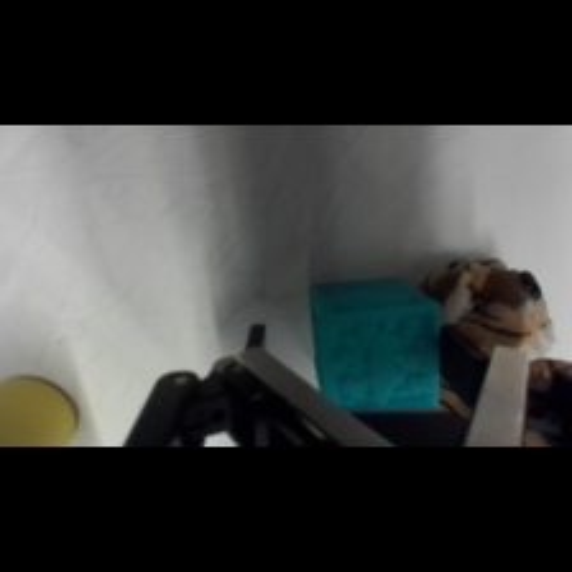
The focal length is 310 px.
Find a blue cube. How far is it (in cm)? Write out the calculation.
Location: (376, 343)
Endpoints: (315, 346), (437, 346)
Size in pixels = 437 - 315 = 122 px
Real size ≈ 5.6 cm
Distance from the camera = focal length × real size / size in pixels = 310 × 5.6 / 122 = 14.2 cm
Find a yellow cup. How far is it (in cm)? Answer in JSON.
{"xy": [34, 412], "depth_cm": 17.1}
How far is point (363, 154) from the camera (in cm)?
16.4
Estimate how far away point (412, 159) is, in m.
0.165
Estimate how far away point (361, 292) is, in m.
0.163
